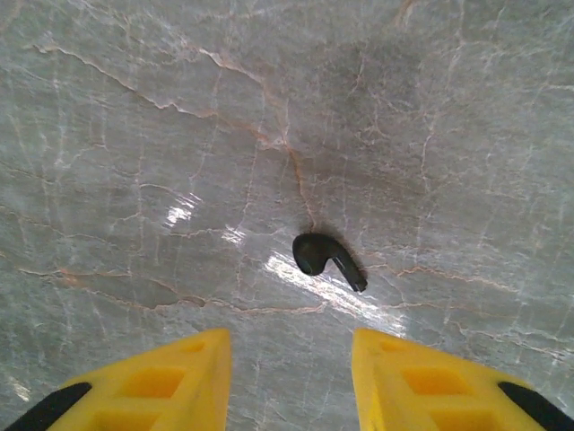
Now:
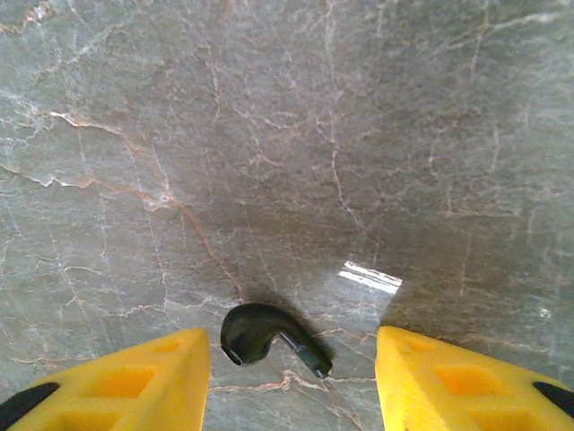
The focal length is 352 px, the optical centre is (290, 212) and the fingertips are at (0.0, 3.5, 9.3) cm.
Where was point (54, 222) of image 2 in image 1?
[151, 140]
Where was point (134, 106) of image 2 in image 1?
[285, 65]
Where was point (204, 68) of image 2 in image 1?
[356, 55]
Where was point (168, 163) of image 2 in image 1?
[294, 115]
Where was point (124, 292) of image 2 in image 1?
[197, 214]
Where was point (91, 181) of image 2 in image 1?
[211, 114]
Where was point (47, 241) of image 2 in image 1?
[133, 156]
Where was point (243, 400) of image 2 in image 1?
[275, 322]
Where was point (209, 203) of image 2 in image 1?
[317, 153]
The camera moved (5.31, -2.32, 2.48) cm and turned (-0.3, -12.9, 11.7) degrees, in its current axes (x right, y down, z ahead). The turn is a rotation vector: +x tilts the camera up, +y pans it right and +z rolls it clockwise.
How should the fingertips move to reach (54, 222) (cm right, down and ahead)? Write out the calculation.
Same point in image 1: (151, 140)
Lens distortion: small
Without the rotation = (151, 140) rotated by (0.3, 12.9, -11.7) degrees = (225, 163)
Shift in x = 225 − 54 = 171 px
Pixels from centre = 225 − 290 = -65 px
Depth = (focal length × move right − pixels from centre × move ahead) ÷ shift = (352 × 5.31 − (-65) × 2.48) ÷ 171 = (1869.12 − (-161.2)) ÷ 171 = 2030.32 ÷ 171 = 11.9 cm
Right of the camera = (x − centre x) × depth ÷ focal length = (54 − 290) × 11.9 ÷ 352 = -8.0 cm
Down from the camera = (y − centre y) × depth ÷ focal length = (222 − 212) × 11.9 ÷ 352 = 0.3 cm
From the fingertips = (right, down, depth) − fingertips = (-8.0, 0.3, 11.9) − (0.0, 3.5, 9.3) = (-8.0, -3.2, 2.6) cm
Would the fingertips close on that exact spot? no
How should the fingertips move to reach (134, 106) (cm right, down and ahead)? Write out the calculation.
Same point in image 1: (285, 65)
Lens distortion: small
Without the rotation = (285, 65) rotated by (0.3, 12.9, -11.7) degrees = (334, 57)
Shift in x = 334 − 134 = 200 px
Pixels from centre = 334 − 290 = 44 px
Depth = (focal length × move right − pixels from centre × move ahead) ÷ shift = (352 × 5.31 − 44 × 2.48) ÷ 200 = (1869.12 − 109.12) ÷ 200 = 1760 ÷ 200 = 8.8 cm
Right of the camera = (x − centre x) × depth ÷ focal length = (134 − 290) × 8.8 ÷ 352 = -3.9 cm
Down from the camera = (y − centre y) × depth ÷ focal length = (106 − 212) × 8.8 ÷ 352 = -2.7 cm
From the fingertips = (right, down, depth) − fingertips = (-3.9, -2.7, 8.8) − (0.0, 3.5, 9.3) = (-3.9, -6.2, -0.5) cm
Would the fingertips close on that exact spot? no
